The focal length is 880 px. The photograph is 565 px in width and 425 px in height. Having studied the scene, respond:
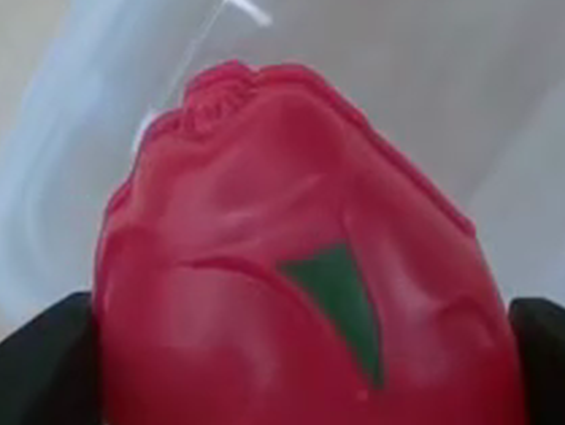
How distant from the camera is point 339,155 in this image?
0.091 meters

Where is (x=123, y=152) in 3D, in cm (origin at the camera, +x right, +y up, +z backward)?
(-4.1, 1.5, -22.4)

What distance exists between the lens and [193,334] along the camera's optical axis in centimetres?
8.8

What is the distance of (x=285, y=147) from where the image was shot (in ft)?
0.296

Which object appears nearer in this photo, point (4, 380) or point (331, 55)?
point (4, 380)

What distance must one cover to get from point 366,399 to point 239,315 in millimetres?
15

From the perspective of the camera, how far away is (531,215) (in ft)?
0.742

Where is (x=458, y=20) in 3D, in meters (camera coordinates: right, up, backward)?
(0.043, 0.047, -0.214)

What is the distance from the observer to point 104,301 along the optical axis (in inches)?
3.77

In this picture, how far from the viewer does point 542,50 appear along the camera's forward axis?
216mm

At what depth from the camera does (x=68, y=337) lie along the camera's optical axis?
91mm

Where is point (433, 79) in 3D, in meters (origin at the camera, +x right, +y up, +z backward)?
(0.037, 0.033, -0.218)

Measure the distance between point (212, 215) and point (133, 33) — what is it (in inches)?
5.45

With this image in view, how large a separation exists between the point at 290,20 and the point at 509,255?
0.083 metres

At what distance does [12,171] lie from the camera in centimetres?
22.5

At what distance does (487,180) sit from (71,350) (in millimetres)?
156

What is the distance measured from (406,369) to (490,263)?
14.8 cm

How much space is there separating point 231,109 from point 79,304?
0.094ft

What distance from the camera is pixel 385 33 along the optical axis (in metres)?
0.215
